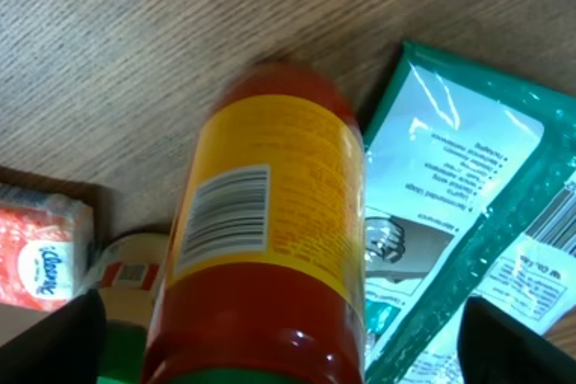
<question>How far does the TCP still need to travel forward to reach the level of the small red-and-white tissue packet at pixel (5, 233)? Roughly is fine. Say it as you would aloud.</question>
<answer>four inches</answer>
